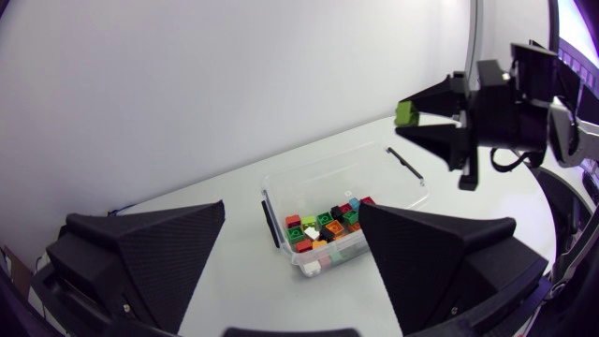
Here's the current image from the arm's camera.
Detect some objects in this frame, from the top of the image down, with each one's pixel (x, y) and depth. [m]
1. green block: [407, 114]; 0.223 m
2. clear plastic container: [312, 188]; 0.466 m
3. black block: [336, 212]; 0.484 m
4. green block: [351, 217]; 0.450 m
5. green block: [325, 218]; 0.491 m
6. red block: [294, 220]; 0.458 m
7. green block: [307, 221]; 0.475 m
8. orange block: [334, 227]; 0.461 m
9. black block: [326, 234]; 0.440 m
10. green block: [295, 235]; 0.439 m
11. red block: [304, 245]; 0.426 m
12. white block: [311, 269]; 0.380 m

